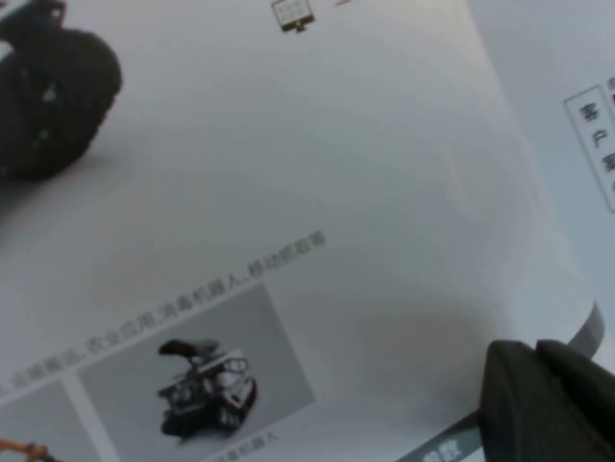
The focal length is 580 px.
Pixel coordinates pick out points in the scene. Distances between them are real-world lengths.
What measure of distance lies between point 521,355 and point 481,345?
24 millimetres

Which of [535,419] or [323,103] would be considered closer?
[535,419]

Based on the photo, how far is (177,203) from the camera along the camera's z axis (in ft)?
0.384

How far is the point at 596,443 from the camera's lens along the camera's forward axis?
0.076 m

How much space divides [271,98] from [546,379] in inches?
2.95

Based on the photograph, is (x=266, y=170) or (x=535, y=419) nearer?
(x=535, y=419)

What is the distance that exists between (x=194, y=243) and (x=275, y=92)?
0.118ft

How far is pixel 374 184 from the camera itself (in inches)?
4.91

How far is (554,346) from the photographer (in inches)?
4.22

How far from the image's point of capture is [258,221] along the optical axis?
0.119 m

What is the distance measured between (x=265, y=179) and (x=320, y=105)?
0.067 feet

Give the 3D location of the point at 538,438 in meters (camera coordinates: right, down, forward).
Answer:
(0.031, 0.026, 0.076)

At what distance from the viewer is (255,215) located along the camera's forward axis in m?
0.119

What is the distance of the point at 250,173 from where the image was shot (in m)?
0.120

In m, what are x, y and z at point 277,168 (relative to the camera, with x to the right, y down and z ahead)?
(-0.006, -0.015, 0.121)

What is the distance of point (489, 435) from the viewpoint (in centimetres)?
10.7

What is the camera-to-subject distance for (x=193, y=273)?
116mm

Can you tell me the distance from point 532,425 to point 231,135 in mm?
77

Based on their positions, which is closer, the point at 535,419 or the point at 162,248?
the point at 535,419

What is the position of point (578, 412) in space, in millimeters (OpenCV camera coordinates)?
(40, 25, 85)

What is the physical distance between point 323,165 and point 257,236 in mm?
21
